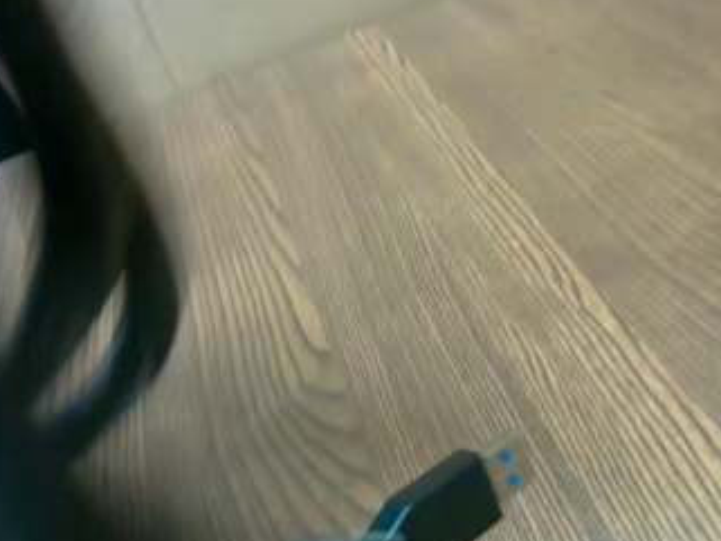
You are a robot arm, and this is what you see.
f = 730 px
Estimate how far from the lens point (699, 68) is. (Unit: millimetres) Approx. 576 mm.
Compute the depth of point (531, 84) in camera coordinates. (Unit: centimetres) Approx. 63 cm.
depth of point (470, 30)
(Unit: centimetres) Approx. 75 cm.
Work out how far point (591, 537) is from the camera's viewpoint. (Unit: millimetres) Approx. 315 mm.
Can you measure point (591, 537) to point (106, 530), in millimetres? Approx. 261 mm.
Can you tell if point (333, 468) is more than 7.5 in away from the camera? Yes.
